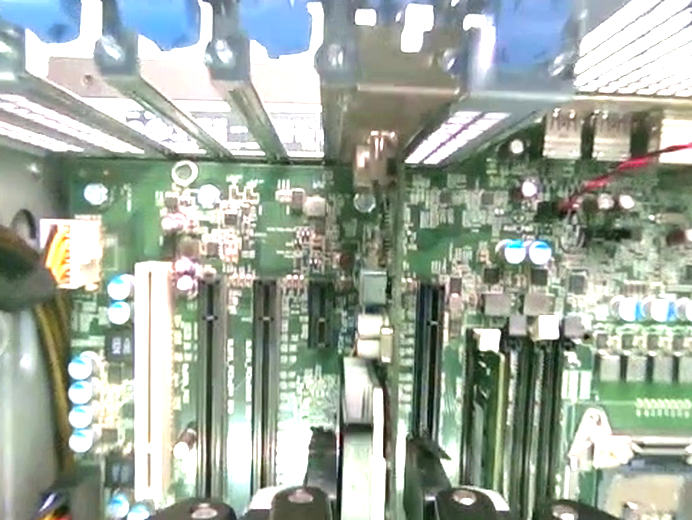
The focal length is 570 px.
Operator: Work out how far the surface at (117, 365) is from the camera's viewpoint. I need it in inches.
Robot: 8.3 inches
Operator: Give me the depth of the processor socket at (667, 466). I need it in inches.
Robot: 8.6 inches
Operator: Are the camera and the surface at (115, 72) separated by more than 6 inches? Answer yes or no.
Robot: no
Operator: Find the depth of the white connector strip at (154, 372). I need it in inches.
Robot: 8.0 inches
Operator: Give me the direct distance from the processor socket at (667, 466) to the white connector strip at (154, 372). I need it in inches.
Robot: 7.9 inches
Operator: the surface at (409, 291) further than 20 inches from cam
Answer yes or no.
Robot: no
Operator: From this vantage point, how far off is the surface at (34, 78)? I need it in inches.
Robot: 4.3 inches
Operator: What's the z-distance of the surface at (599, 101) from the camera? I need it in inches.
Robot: 7.2 inches
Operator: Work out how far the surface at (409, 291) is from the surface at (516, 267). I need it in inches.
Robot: 1.7 inches
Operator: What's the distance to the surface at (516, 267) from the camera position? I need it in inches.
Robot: 8.5 inches
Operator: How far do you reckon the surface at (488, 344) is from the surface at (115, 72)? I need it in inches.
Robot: 5.7 inches
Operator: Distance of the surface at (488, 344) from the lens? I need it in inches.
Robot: 7.8 inches
